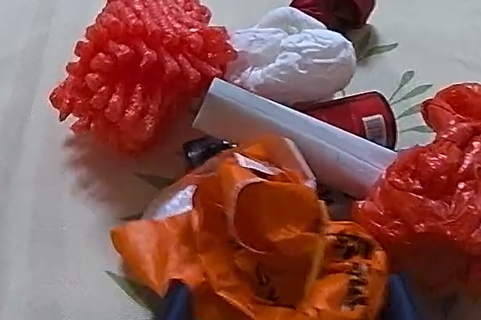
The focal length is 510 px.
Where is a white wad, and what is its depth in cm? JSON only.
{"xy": [298, 53], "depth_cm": 15.9}
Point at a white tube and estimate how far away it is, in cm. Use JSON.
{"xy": [298, 131], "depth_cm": 14.2}
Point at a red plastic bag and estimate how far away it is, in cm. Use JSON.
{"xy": [471, 188], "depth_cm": 12.0}
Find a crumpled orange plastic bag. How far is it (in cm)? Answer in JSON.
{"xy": [282, 264], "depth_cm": 11.0}
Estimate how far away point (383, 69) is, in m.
0.221
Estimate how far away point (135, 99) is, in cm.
13.8
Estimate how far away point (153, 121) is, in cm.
14.2
